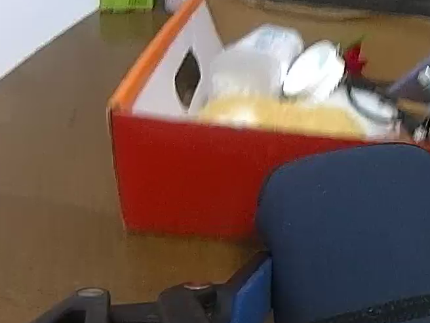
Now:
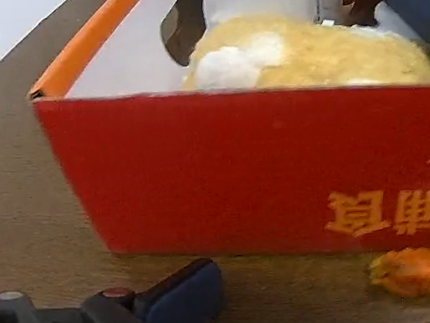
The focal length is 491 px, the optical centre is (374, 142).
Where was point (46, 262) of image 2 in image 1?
[71, 231]
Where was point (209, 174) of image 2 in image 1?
[221, 176]
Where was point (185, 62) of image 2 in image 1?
[187, 106]
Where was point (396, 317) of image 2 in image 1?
hidden
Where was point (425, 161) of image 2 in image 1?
hidden
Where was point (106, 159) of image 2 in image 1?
[153, 158]
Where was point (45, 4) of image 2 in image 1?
[21, 30]
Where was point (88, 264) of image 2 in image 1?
[107, 236]
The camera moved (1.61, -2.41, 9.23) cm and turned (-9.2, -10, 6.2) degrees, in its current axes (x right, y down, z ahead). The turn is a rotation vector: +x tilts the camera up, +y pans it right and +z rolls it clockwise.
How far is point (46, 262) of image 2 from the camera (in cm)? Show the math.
Match in image 1: (71, 231)
Lens distortion: too large to triangulate
Depth ~ 16.1 cm
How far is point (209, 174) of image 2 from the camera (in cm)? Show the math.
Match in image 1: (221, 176)
Lens distortion: too large to triangulate
Depth ~ 13.6 cm
